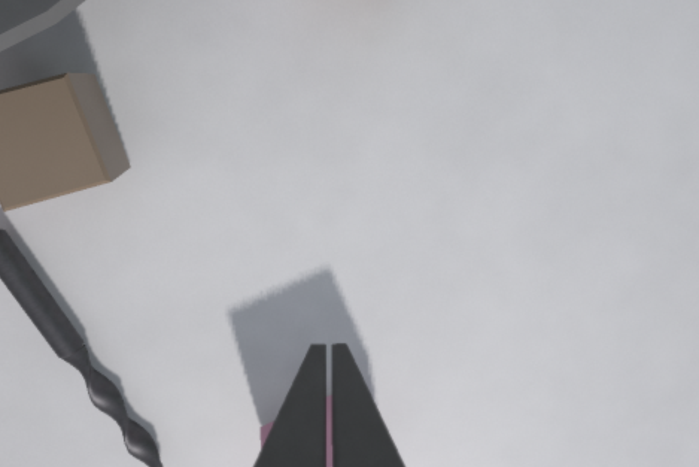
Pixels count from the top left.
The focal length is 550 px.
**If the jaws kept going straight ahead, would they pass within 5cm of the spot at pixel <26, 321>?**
No

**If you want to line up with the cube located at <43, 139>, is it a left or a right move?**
That's left.

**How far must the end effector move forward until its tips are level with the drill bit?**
6.6cm in the pointing direction.

